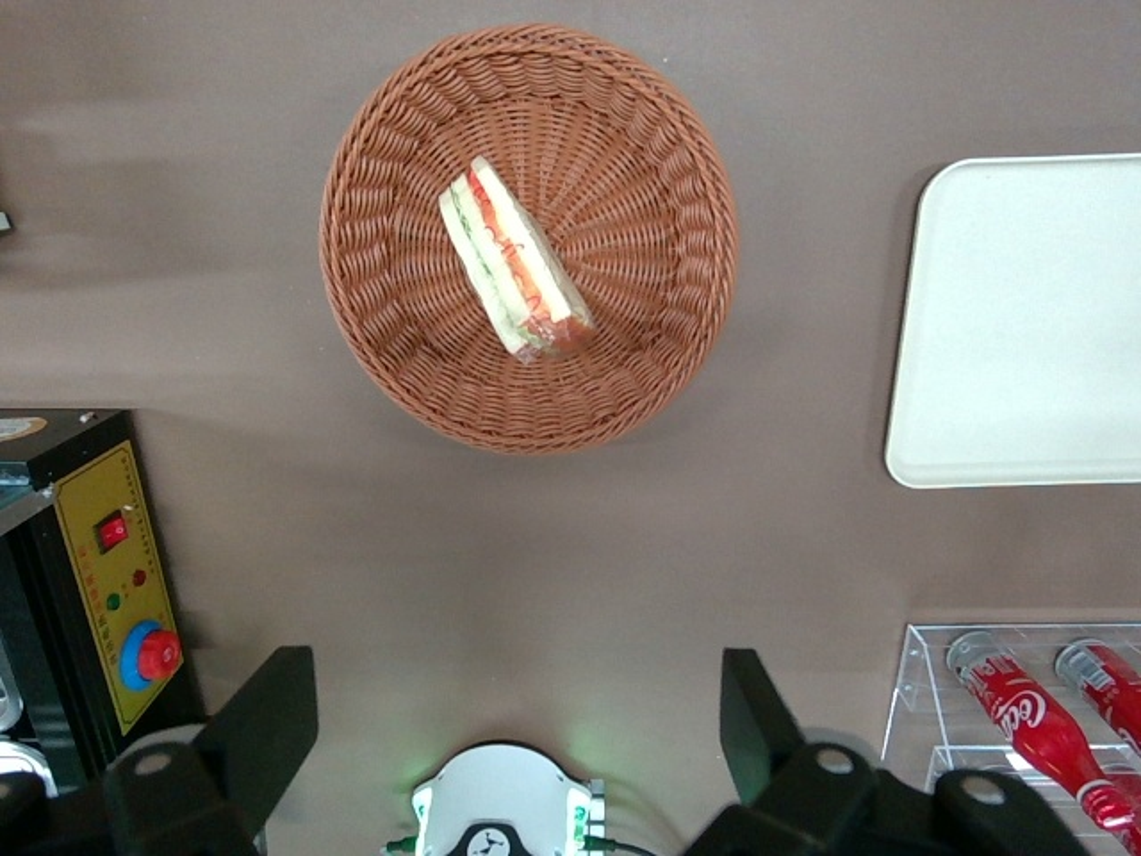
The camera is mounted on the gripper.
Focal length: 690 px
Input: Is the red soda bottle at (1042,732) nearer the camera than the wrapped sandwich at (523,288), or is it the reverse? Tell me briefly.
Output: It's the wrapped sandwich.
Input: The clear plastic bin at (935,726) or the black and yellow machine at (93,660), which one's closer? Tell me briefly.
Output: Looks like the black and yellow machine.
